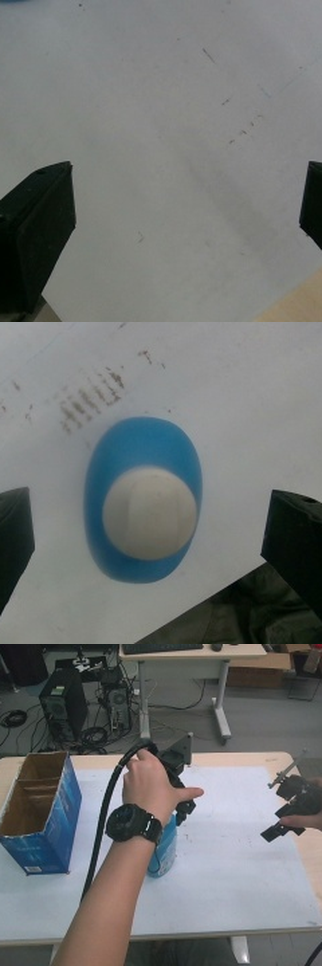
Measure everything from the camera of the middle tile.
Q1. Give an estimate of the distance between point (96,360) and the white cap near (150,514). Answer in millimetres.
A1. About 218 millimetres.

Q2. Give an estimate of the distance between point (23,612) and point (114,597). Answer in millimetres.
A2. About 100 millimetres.

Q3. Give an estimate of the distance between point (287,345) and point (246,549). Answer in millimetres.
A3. About 201 millimetres.

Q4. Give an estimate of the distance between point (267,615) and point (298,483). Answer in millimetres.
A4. About 260 millimetres.

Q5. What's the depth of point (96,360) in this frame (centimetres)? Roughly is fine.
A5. Depth: 26 centimetres.

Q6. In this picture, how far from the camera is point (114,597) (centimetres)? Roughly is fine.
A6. Maybe 31 centimetres.

